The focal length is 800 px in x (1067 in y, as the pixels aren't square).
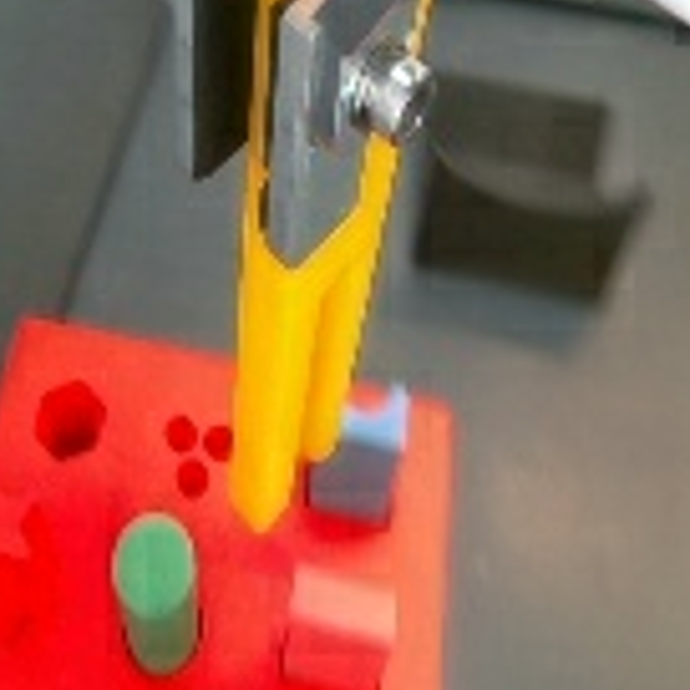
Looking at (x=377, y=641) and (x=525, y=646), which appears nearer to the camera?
(x=377, y=641)

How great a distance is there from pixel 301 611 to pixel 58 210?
27.8cm

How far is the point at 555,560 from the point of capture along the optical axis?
17.38 inches

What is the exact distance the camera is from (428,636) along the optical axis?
36.1 centimetres

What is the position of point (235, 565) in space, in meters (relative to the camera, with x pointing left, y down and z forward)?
(0.050, 0.076, 0.363)

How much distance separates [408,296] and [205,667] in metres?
0.23

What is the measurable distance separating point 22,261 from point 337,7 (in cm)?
38.9

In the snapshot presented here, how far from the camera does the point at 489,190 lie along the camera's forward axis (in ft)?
1.56

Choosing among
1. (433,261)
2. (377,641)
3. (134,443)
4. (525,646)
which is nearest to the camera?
(377,641)

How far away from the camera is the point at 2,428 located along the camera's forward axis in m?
0.38

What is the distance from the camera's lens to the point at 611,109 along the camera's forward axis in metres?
0.56

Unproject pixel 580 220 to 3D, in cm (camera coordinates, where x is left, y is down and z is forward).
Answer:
(-13.3, -5.3, 48.1)

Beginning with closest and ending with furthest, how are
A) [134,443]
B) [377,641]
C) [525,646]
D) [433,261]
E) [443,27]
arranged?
[377,641] → [134,443] → [525,646] → [433,261] → [443,27]

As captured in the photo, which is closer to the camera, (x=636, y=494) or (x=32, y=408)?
(x=32, y=408)

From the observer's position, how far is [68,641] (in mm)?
338

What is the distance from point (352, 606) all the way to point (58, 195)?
292mm

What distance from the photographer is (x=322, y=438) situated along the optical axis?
247mm

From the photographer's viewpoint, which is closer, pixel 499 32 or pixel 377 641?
pixel 377 641

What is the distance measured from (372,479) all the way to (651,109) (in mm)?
371

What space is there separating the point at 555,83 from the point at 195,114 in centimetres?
52.4

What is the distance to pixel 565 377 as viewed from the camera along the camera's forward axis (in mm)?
497

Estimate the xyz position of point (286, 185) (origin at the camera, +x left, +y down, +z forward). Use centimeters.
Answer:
(1.0, -1.9, 13.0)

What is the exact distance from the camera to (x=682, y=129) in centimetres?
60.8
